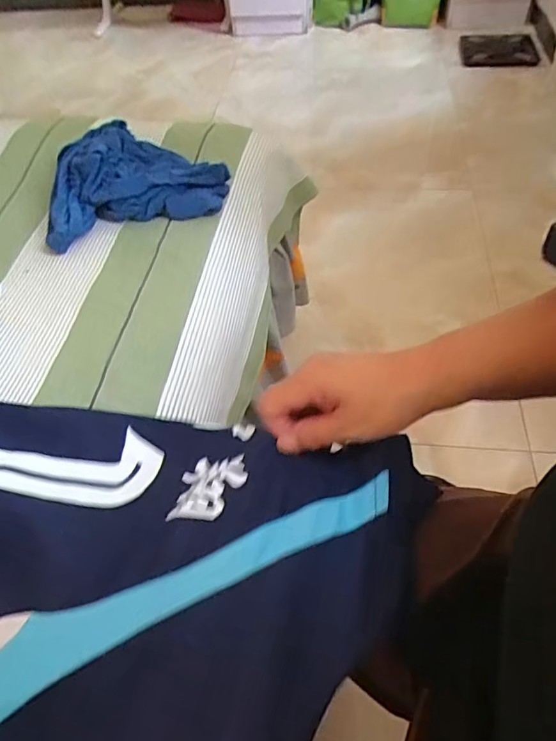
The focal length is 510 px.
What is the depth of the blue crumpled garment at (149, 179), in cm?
61.9
